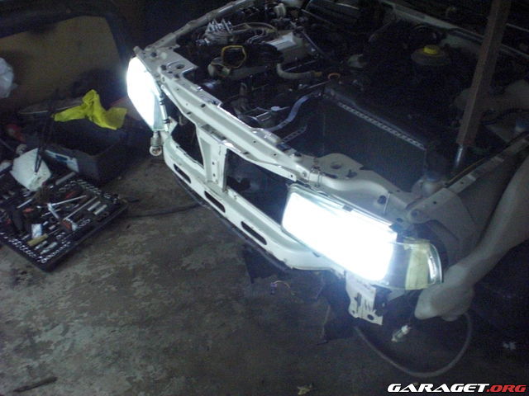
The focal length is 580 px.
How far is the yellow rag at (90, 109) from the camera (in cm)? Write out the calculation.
Endpoints: (53, 115), (123, 125)
Real span ≈ 35.0 cm
Span in the image = sqrt((123 - 53)^2 + (125 - 115)^2) = 71 px
Distance = focal length * real span / span in the image = 580 * 35.0 / 71 = 285.9 cm
